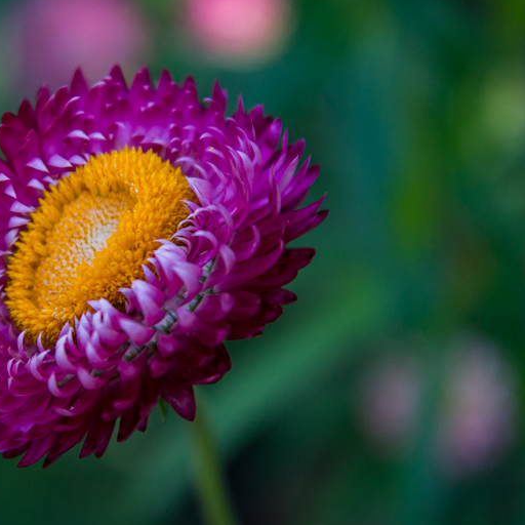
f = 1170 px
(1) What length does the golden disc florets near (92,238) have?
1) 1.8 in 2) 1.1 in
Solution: 2) 1.1 in
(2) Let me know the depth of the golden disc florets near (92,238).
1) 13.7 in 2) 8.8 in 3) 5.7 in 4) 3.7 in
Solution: 3) 5.7 in
